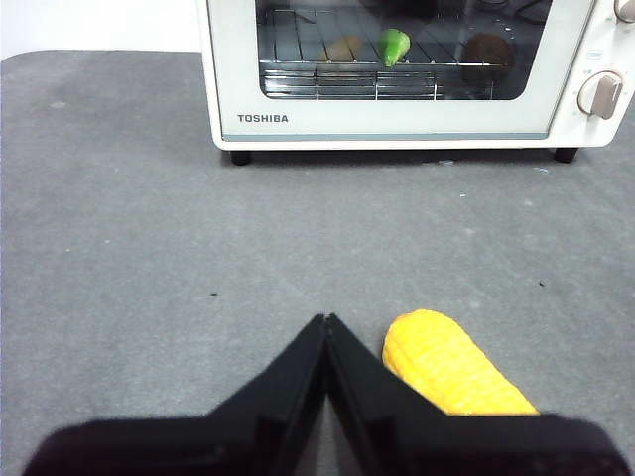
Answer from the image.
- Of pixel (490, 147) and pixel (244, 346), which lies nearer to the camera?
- pixel (244, 346)
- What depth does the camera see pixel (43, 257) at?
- 30.9 centimetres
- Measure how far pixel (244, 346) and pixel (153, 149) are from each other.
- 26.3 centimetres
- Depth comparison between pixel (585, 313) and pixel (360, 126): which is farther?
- pixel (360, 126)
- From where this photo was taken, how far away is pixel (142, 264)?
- 30.9 centimetres
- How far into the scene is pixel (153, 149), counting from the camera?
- 43.9 centimetres
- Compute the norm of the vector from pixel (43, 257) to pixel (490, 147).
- 37.1 centimetres
